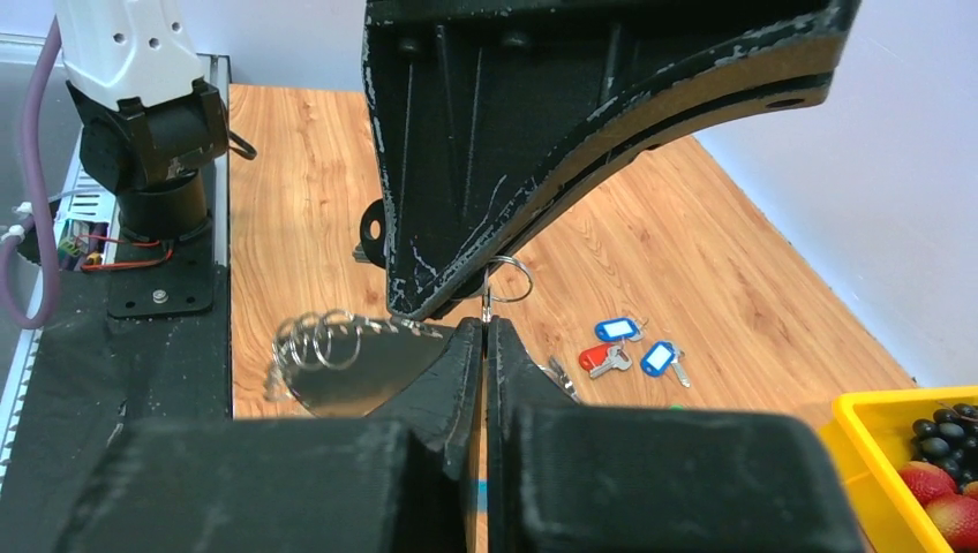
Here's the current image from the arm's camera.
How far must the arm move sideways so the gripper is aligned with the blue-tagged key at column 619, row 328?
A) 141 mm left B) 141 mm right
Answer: B
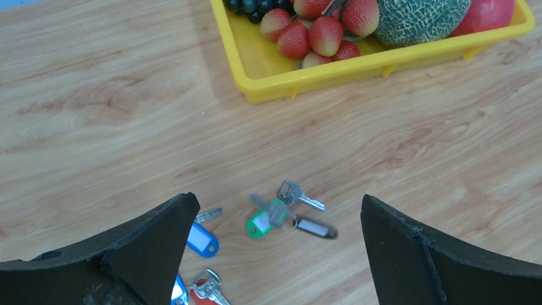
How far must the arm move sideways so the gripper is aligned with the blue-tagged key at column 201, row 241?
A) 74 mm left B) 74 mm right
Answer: A
